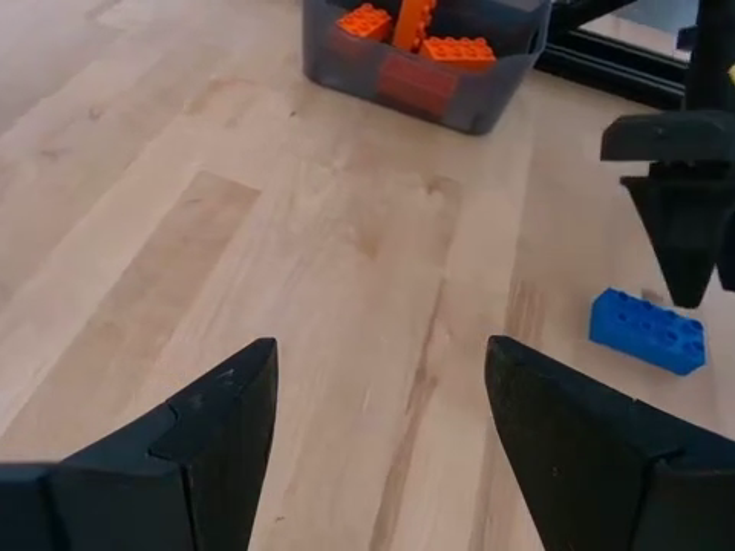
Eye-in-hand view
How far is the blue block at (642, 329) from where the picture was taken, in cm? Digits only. 31
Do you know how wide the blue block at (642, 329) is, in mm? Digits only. 36
